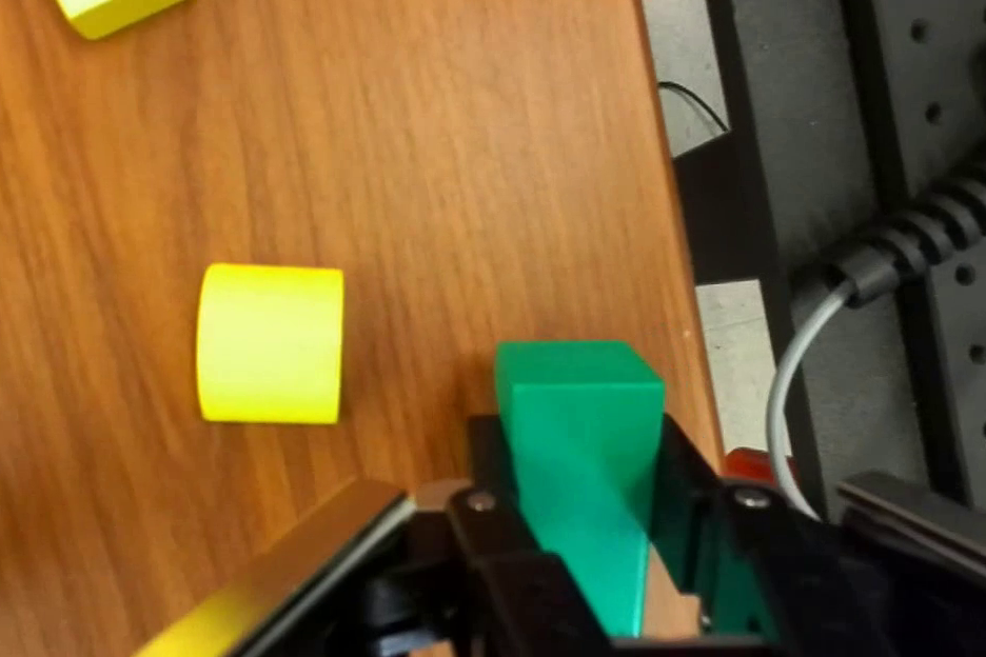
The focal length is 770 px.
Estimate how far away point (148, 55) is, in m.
0.189
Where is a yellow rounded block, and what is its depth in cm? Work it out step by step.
Pixel: (269, 314)
Opposite edges: (266, 422), (272, 267)
Size in pixels = √((272 − 266)² + (422 − 267)²) = 155 px
Actual size ≈ 3.7 cm
Distance from the camera = focal length × actual size ÷ size in pixels = 770 × 3.7 ÷ 155 = 18.4 cm
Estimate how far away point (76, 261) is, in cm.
19.0
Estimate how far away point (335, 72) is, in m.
0.195
